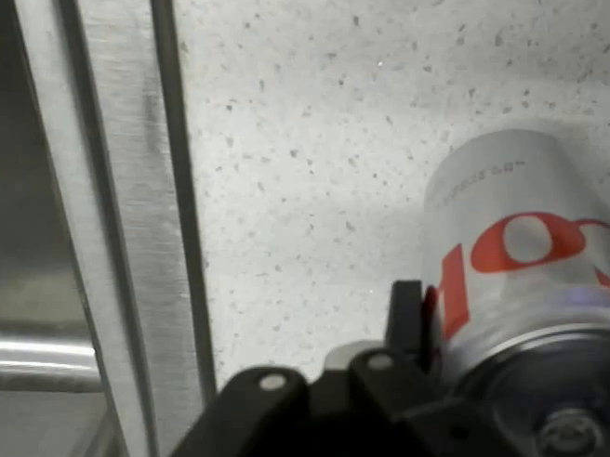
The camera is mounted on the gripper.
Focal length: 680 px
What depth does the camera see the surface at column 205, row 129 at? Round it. 25 cm.
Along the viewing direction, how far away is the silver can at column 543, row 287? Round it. Estimated at 13 cm.
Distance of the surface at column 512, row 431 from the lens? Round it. 13 cm from the camera.
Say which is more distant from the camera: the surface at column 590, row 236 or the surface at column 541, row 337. The surface at column 590, row 236 is deeper.
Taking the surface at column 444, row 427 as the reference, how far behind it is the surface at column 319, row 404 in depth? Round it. 3 cm.
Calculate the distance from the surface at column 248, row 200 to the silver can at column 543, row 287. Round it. Approximately 15 cm.
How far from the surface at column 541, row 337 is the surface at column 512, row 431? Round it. They're about 2 cm apart.
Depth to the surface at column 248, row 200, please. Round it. The camera is 27 cm from the surface at column 248, row 200.
